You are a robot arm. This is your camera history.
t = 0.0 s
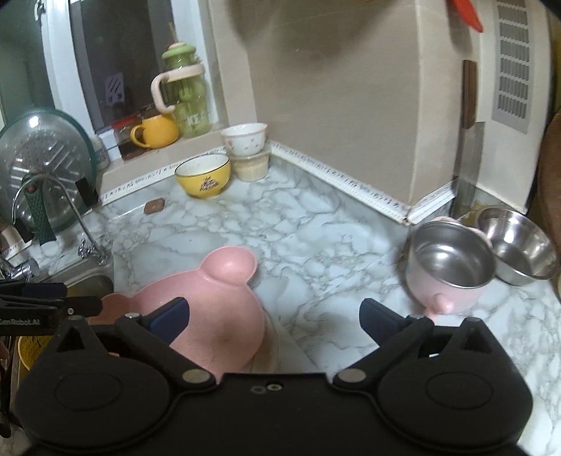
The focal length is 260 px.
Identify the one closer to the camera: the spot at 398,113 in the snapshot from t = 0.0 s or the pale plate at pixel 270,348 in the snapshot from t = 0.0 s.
the pale plate at pixel 270,348 in the snapshot from t = 0.0 s
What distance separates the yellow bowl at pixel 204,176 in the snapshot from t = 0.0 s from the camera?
Maybe 53.1 cm.
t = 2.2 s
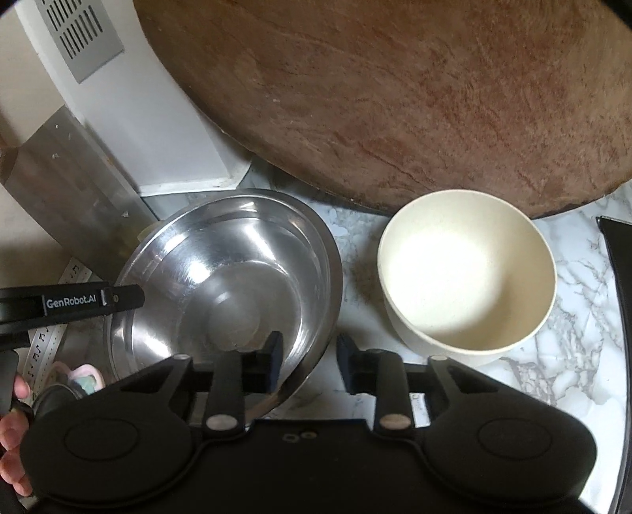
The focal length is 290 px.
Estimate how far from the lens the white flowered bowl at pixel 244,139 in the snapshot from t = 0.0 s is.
Looks like 56.2 cm.
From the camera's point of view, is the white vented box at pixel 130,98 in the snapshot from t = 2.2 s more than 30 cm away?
nope
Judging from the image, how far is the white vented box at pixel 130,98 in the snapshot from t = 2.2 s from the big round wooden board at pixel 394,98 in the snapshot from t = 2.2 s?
Around 20.3 cm, point to point.
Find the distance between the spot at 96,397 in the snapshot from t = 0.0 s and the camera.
3.8 cm, roughly.
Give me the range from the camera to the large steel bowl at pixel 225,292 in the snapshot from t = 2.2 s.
That's 20.9 cm.
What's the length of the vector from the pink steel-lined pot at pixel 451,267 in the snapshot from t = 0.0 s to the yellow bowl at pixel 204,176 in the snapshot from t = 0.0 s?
About 48.4 cm apart.
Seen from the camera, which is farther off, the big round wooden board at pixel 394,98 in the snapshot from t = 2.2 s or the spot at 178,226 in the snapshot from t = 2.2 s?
I'd go with the spot at 178,226 in the snapshot from t = 2.2 s.
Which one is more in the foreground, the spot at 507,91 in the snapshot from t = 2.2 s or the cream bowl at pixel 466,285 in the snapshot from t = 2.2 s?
The nearer one is the spot at 507,91 in the snapshot from t = 2.2 s.
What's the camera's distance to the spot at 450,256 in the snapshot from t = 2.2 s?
20.7 cm, roughly.
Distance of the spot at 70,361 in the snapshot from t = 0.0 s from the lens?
4.7 cm or so.
